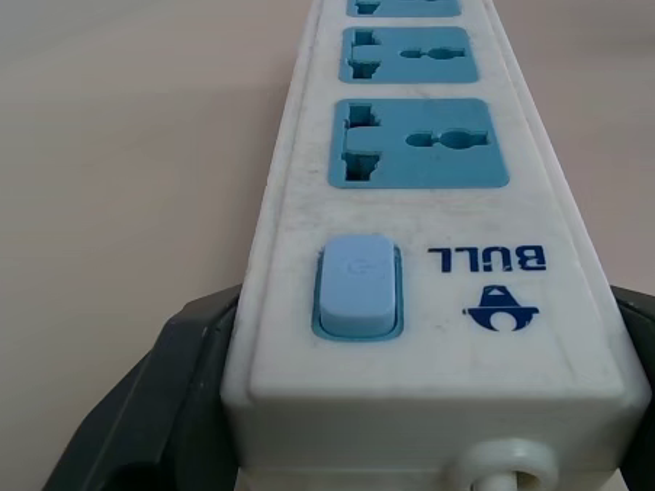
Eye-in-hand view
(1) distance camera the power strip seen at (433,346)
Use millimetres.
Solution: 76 millimetres
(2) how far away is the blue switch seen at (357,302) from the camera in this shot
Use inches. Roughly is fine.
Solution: 3 inches
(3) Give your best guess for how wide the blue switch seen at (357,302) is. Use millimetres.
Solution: 11 millimetres
